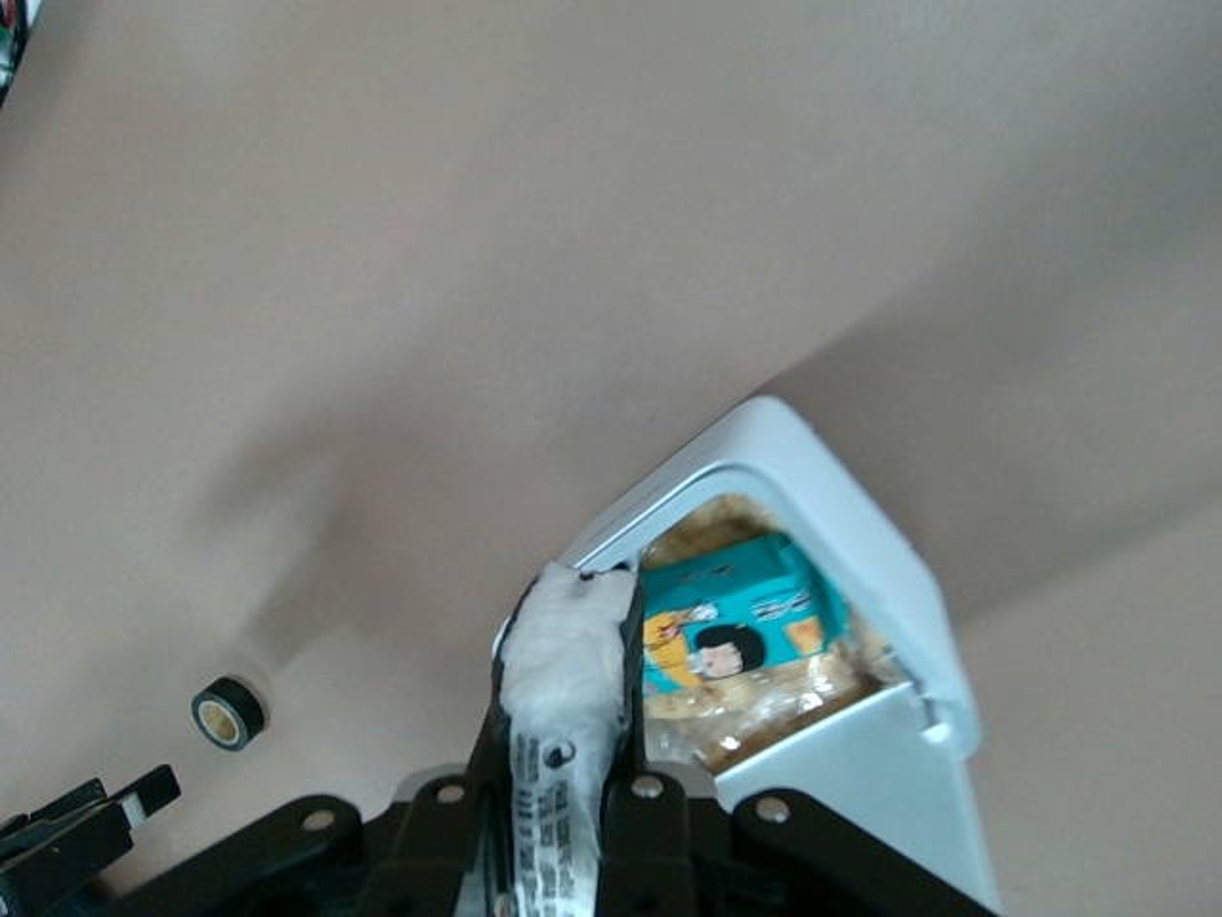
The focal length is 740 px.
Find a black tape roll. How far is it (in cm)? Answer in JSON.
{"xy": [226, 711], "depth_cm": 54.7}
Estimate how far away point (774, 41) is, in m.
0.311
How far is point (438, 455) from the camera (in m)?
0.431
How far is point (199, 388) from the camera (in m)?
0.463
